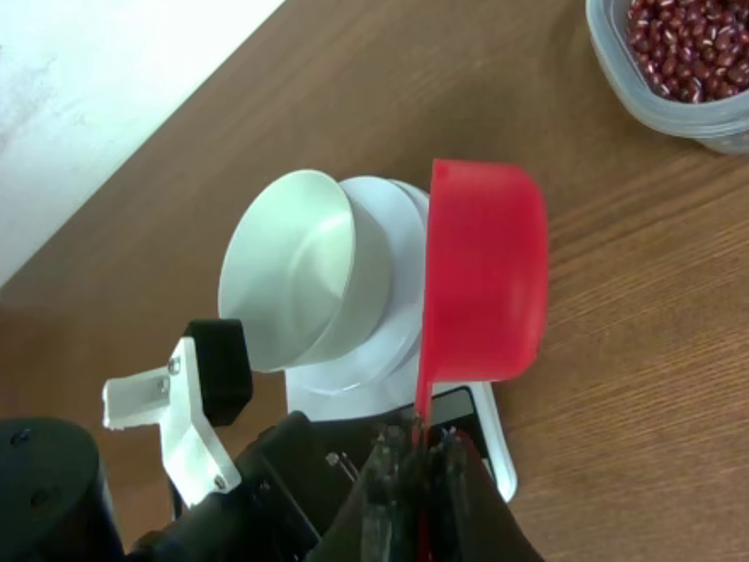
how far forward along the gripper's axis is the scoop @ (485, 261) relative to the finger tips 1.7 centimeters
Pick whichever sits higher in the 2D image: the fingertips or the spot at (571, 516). The fingertips
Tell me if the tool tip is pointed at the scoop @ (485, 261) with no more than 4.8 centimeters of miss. Yes
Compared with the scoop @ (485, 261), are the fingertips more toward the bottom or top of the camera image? Bottom
